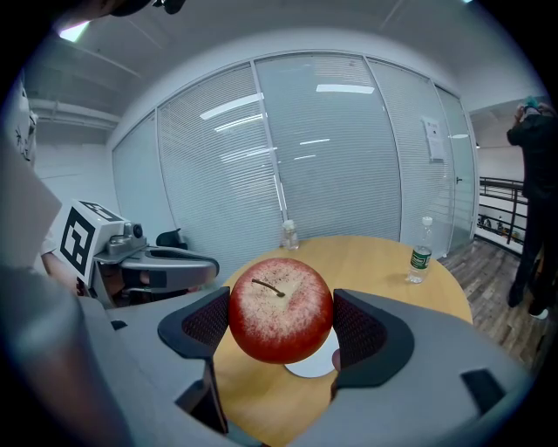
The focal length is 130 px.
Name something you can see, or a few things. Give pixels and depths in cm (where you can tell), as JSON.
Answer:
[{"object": "small white plate", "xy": [316, 364]}, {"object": "clear plastic water bottle", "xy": [420, 251]}, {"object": "red apple", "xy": [281, 310], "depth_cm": 6.2}]

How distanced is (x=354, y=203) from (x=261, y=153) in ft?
2.640

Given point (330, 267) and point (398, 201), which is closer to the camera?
point (330, 267)

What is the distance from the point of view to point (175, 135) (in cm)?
85.8

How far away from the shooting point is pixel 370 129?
2.599 feet

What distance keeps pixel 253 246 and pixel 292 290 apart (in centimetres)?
103.3

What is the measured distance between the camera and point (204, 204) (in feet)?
3.268

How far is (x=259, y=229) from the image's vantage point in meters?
1.029

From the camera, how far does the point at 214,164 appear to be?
91.7 centimetres

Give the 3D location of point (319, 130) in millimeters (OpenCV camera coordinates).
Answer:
(287, -676, 828)

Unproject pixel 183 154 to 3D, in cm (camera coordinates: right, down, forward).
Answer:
(-82.0, -58.6, 89.7)

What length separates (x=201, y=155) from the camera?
90.1 cm

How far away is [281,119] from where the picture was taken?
819 mm

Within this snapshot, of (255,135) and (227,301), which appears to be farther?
(255,135)

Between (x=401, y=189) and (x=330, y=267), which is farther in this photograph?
(x=401, y=189)

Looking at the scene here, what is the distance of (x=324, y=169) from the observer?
2.948ft

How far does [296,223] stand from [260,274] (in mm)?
940

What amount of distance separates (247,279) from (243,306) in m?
0.018
